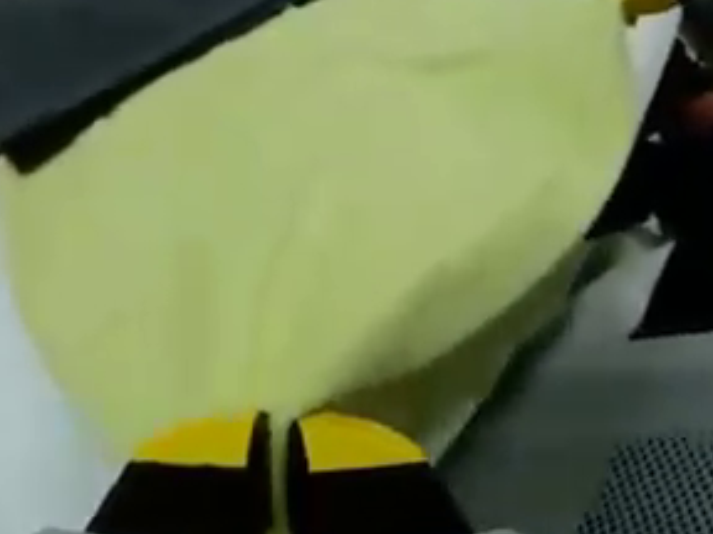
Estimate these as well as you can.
Given 10 cm, is the surface at (196, 16) nearer the camera than that? Nope.
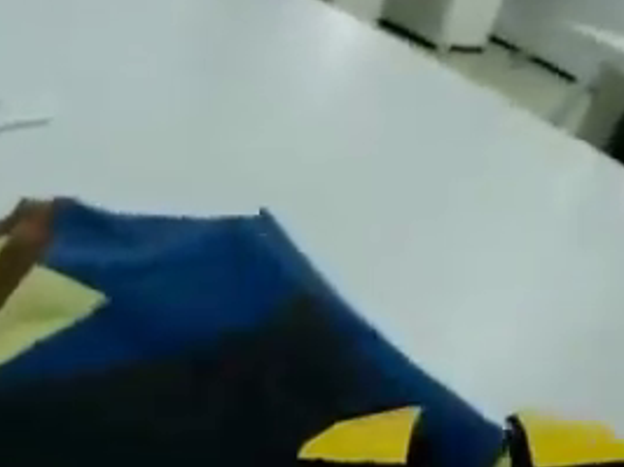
Given 14 cm, is the surface at (496, 194) nearer the camera than that? Nope.
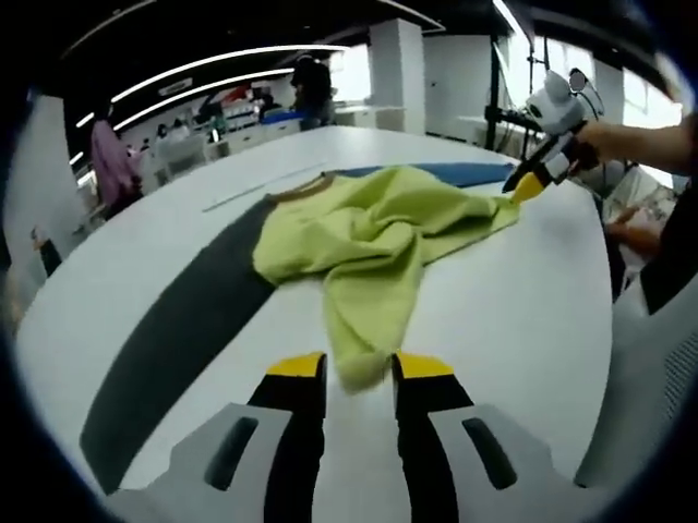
Given 30 cm, is the crumpled yellow-green garment seen at (370, 224) nearer the camera than that? Yep.
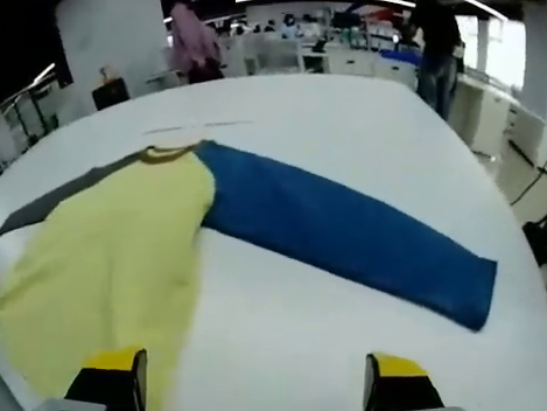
Given 50 cm, is the blue sleeve seen at (346, 231) nearer the camera than that? Yep.
